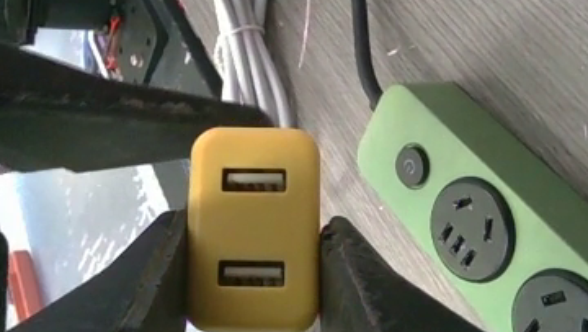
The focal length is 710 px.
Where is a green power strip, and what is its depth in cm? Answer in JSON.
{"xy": [556, 277], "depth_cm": 21.5}
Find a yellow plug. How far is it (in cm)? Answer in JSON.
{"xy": [252, 182], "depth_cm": 13.6}
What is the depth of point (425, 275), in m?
0.305
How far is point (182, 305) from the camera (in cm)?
12.2
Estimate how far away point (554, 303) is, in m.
0.217
